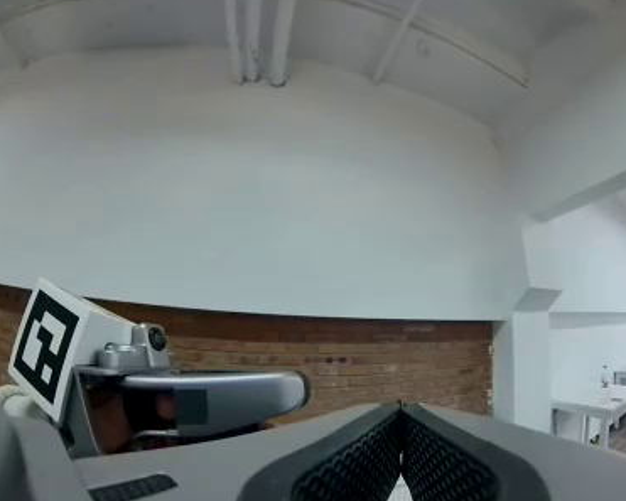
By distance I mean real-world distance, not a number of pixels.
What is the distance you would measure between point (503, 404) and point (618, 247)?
107.41 inches

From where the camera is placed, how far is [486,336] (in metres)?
1.36

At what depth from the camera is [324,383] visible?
4.011 feet

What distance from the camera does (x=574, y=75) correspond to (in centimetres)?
88.9

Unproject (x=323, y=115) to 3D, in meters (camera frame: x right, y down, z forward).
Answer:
(0.024, -0.795, 1.469)

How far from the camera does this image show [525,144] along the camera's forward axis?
4.369 feet

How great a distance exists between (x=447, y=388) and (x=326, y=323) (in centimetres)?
86.3

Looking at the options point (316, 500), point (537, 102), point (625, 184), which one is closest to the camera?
point (316, 500)

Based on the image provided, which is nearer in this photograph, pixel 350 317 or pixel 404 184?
pixel 350 317

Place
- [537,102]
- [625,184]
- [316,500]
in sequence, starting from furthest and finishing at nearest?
[537,102] → [625,184] → [316,500]

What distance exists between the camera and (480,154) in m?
1.59

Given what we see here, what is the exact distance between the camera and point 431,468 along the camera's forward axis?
0.07 m

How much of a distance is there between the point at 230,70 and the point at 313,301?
57.65 inches

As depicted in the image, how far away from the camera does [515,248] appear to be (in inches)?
49.78

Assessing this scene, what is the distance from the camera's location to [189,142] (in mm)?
1334

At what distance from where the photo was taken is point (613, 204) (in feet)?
6.00

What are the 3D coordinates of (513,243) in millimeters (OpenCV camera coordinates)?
(1249, -74, 1280)

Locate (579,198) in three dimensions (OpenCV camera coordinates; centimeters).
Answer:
(150.2, -37.3, 95.0)

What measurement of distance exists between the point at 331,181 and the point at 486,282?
112.3 centimetres

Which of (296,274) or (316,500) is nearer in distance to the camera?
(316,500)

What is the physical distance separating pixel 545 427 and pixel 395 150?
2.19m

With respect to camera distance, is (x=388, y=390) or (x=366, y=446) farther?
(x=388, y=390)

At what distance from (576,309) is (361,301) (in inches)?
74.90
